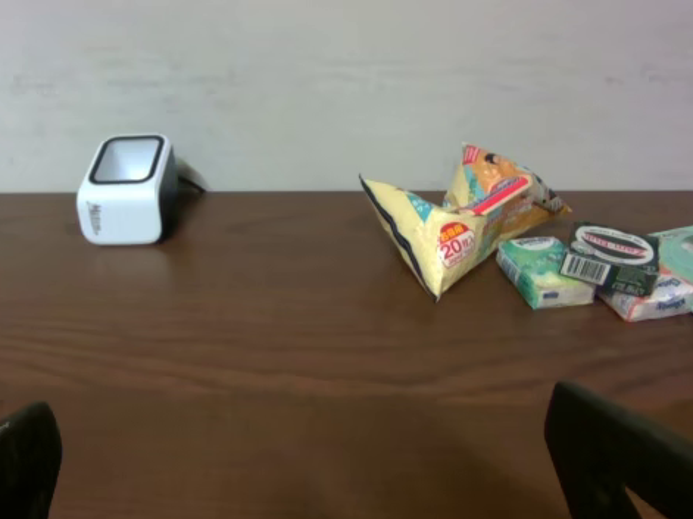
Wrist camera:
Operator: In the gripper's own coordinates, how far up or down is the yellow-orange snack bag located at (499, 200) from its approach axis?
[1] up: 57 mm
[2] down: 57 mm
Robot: [2] down: 57 mm
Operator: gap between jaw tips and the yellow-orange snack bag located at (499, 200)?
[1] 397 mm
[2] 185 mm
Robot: [1] 397 mm
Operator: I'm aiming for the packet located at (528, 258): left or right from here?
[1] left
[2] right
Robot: [2] right
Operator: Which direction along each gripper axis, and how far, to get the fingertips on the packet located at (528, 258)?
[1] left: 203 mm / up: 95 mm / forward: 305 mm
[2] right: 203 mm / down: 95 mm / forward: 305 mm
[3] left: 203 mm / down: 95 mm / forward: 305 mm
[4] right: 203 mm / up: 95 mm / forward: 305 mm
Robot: [2] right: 203 mm / down: 95 mm / forward: 305 mm
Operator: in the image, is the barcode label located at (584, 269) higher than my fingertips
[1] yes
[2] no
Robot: [1] yes
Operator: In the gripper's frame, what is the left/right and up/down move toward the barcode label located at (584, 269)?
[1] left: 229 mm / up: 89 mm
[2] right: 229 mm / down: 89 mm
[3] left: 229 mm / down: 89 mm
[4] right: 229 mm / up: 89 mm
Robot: [2] right: 229 mm / down: 89 mm
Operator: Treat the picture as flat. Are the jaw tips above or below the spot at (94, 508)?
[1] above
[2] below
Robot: [1] above
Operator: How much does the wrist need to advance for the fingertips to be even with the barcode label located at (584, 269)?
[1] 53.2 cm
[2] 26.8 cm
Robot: [2] 26.8 cm
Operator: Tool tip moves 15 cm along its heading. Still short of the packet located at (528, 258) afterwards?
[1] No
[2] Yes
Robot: [2] Yes
